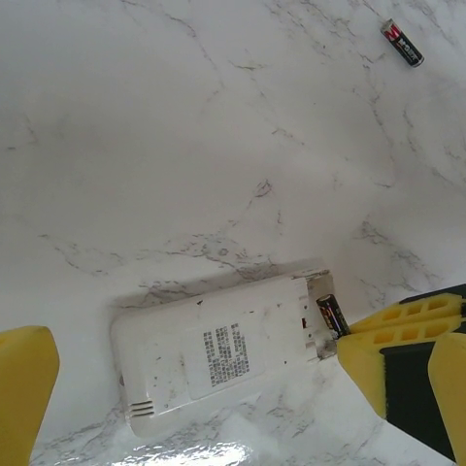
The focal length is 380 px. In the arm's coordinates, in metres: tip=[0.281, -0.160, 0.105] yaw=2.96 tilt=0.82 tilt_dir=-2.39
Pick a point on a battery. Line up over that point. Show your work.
Battery: pixel (391, 31)
Going straight down, the gripper lands at: (145, 318)
Gap right in the picture ≈ 0.179 m
Gap up in the picture ≈ 0.199 m
Picture right, in the arm's axes = (cos(yaw), sin(yaw)) = (cos(2.96), sin(2.96)) = (-0.984, 0.181)
Picture up, in the arm's axes = (-sin(yaw), cos(yaw)) = (-0.181, -0.984)
Move = gap right * picture right + gap up * picture up = 0.179 * (-0.984, 0.181) + 0.199 * (-0.181, -0.984) = (-0.212, -0.163) m
Goal = tip + move = (0.281, -0.160) + (-0.212, -0.163) = (0.069, -0.323) m
Length of the move = sqrt((-0.212)^2 + (-0.163)^2) = 0.267 m
Lined up before the move (within 0.02 m)? 0.267 >= 0.02, so no
